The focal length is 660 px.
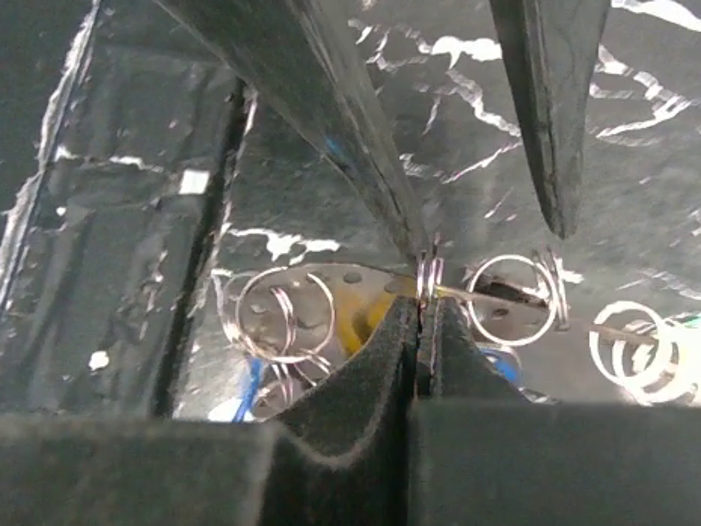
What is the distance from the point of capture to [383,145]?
127 millimetres

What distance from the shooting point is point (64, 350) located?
259mm

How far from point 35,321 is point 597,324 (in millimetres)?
209

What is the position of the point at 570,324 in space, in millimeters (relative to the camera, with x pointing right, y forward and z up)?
(81, 231, -23)

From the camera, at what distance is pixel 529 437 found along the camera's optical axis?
0.106 ft

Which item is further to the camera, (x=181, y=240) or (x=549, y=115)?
(x=181, y=240)

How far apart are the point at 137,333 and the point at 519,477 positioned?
243 mm

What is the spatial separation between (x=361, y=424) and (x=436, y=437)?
4.4 centimetres

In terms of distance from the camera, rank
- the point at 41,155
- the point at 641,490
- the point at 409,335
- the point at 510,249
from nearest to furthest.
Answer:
the point at 641,490, the point at 409,335, the point at 510,249, the point at 41,155

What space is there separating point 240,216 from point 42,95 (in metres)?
0.095

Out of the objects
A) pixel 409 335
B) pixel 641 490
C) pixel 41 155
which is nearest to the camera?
pixel 641 490

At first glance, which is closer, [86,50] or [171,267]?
[171,267]

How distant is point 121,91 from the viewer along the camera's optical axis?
0.281 m

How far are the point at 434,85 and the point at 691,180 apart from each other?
0.374 feet

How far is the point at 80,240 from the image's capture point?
26.8 cm

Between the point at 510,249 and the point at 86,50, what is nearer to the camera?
the point at 510,249

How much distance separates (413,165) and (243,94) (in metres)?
0.077

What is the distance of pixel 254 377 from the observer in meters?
0.241

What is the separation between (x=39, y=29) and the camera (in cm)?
28.7

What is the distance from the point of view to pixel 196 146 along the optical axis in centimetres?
27.4

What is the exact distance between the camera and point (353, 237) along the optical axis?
0.258 metres

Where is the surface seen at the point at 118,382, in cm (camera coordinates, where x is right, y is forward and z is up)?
(-8.2, 25.5, -4.3)

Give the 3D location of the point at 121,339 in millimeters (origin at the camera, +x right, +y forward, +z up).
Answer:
(-83, 259, -28)
